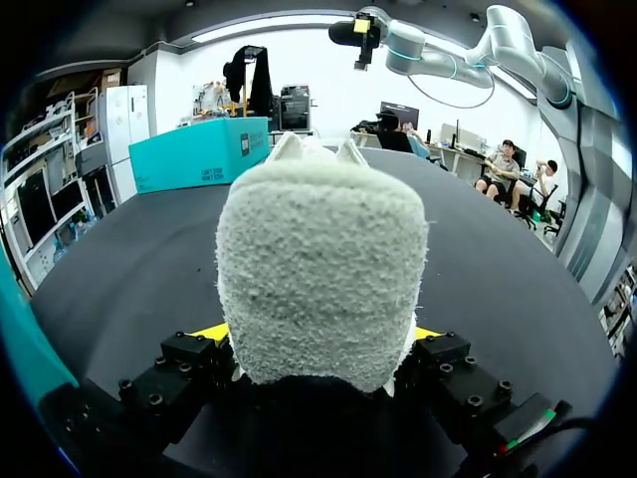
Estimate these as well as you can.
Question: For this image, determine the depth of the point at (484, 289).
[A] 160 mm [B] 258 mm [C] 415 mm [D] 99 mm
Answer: [A]

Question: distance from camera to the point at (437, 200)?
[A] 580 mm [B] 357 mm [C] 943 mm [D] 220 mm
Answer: [B]

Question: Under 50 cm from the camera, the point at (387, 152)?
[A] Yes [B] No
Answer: [B]

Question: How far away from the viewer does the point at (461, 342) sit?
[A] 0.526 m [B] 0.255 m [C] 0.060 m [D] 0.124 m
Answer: [C]

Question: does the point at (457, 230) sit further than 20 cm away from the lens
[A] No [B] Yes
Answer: [B]

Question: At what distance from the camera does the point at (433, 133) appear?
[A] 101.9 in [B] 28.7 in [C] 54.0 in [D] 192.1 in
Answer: [A]

